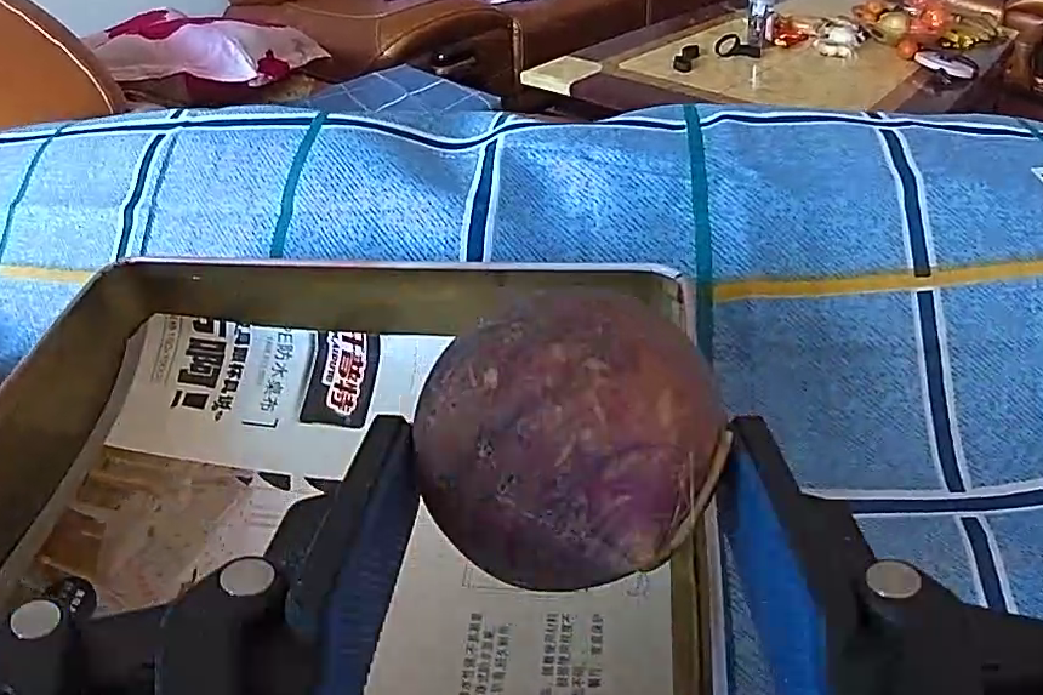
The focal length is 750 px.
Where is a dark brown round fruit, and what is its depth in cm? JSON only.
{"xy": [570, 442], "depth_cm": 9.9}
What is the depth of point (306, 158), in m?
0.286
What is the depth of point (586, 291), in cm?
12.1
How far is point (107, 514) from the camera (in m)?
0.192
